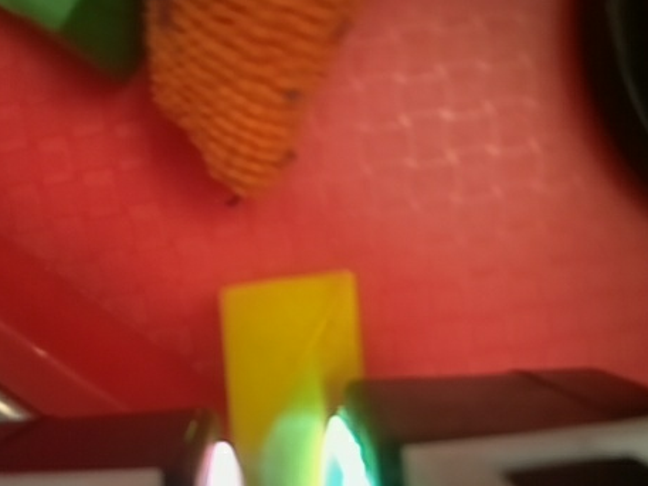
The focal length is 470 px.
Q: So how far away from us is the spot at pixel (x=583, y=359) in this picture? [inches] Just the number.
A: 3.9
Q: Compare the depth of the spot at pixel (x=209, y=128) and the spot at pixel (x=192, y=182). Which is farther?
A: spot at pixel (x=192, y=182)
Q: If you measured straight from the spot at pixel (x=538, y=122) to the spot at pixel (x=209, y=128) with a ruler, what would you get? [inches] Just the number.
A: 2.6
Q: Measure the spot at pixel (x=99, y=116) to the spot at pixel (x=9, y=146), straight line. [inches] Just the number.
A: 0.8
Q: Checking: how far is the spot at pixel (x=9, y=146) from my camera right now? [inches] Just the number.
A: 3.4
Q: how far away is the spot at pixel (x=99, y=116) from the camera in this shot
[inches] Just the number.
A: 3.4
